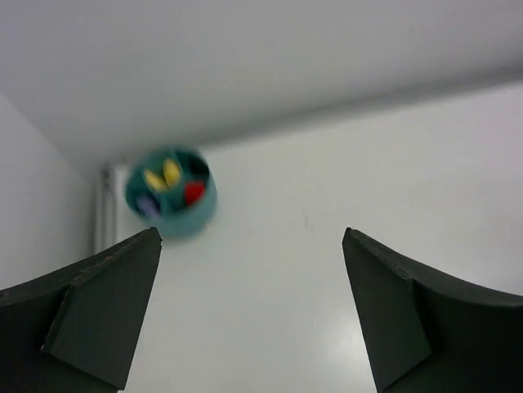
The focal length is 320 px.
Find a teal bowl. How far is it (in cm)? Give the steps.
Location: (178, 220)
Edges: (156, 152), (184, 235)
Apparent size = sqrt((184 - 156)**2 + (235 - 152)**2) = 88 px
Physical size ~ 14.8 cm
Depth = focal length * physical size / apparent size = 320 * 14.8 / 88 = 53.8 cm
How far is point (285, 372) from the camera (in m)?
0.447
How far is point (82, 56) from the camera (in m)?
0.528
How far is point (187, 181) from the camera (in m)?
0.543
